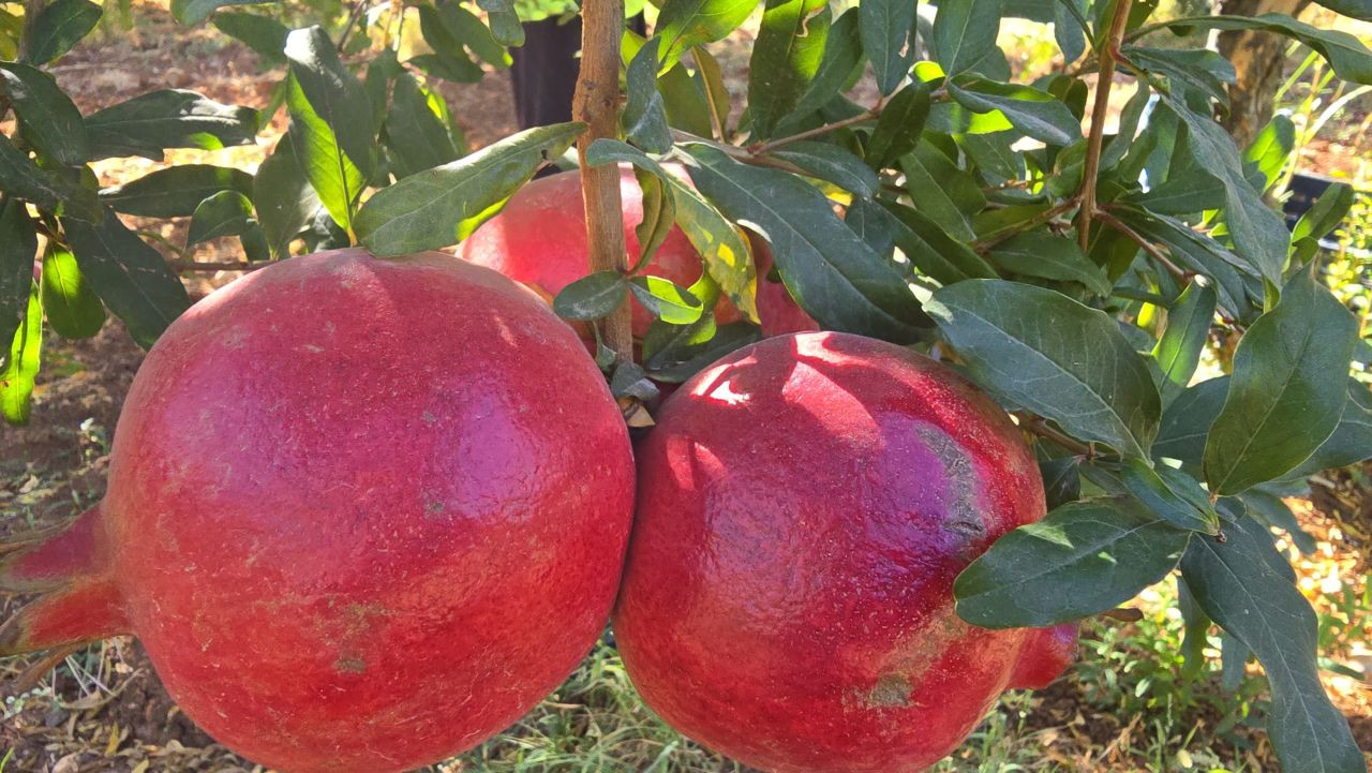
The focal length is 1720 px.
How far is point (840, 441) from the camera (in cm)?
33.2
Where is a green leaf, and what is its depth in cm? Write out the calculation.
Position in the image: (811, 246)
Edges: (690, 145), (912, 339)
Apparent size = sqrt((912 - 690)^2 + (339 - 145)^2) = 295 px
Actual size ≈ 6.0 cm
Depth = focal length * actual size / apparent size = 1720 * 6.0 / 295 = 35.0 cm
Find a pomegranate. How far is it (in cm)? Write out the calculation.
Position in the image: (562, 242)
Edges: (481, 225), (737, 311)
Apparent size = sqrt((737 - 481)^2 + (311 - 225)^2) = 270 px
Actual size ≈ 6.3 cm
Depth = focal length * actual size / apparent size = 1720 * 6.3 / 270 = 40.1 cm
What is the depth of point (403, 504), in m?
0.31
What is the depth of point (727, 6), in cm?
34.5
